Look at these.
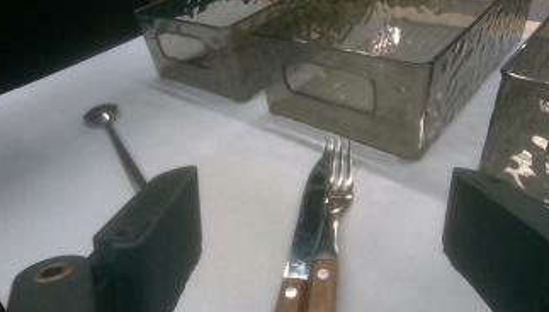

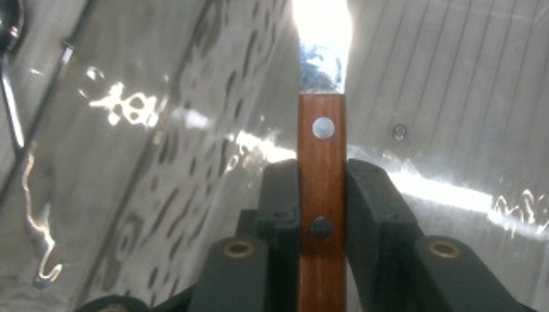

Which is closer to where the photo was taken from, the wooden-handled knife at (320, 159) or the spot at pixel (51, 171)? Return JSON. {"estimate": "wooden-handled knife at (320, 159)"}
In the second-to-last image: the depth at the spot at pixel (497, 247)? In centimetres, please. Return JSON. {"estimate_cm": 7.7}
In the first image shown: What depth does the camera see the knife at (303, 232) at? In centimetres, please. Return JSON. {"estimate_cm": 21.9}
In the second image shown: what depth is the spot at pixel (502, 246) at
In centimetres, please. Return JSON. {"estimate_cm": 15.8}
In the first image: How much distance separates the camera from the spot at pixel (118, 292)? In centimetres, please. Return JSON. {"estimate_cm": 6.6}
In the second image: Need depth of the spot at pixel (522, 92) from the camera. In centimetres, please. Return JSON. {"estimate_cm": 17.2}
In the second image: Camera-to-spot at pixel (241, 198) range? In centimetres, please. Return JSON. {"estimate_cm": 18.0}
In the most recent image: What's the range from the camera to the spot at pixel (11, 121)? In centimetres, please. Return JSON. {"estimate_cm": 21.3}
